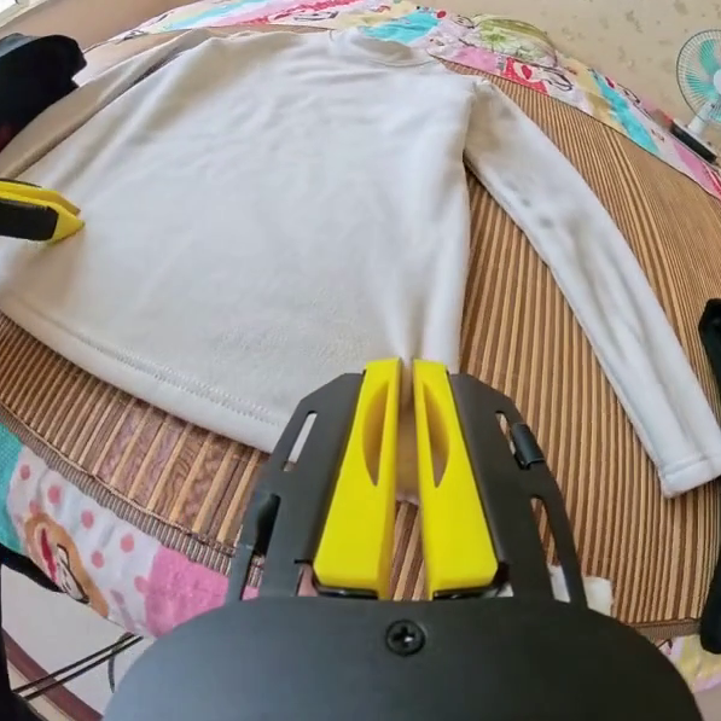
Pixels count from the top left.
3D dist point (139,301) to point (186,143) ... 9 in.
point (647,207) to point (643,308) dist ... 14 in.
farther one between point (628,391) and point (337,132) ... Point (337,132).
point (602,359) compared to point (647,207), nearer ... Point (602,359).
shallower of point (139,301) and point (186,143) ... Point (139,301).
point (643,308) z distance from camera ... 11 in.
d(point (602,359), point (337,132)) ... 15 in.
